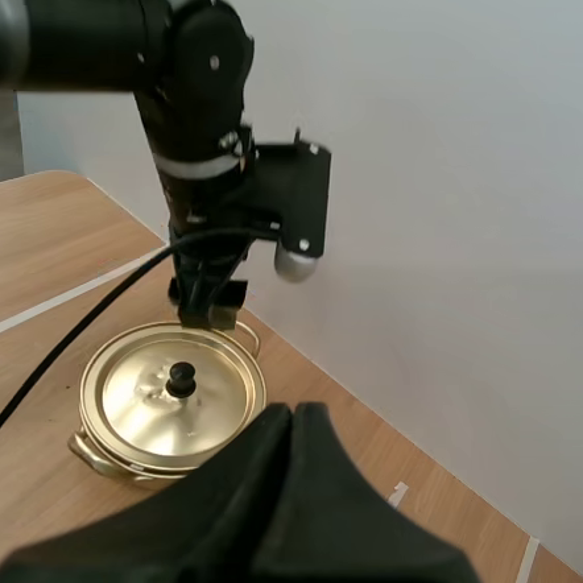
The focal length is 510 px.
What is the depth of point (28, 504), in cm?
44.0
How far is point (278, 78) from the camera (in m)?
0.517
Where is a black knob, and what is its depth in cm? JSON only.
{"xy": [182, 372], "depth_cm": 47.5}
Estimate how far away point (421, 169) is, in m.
0.479
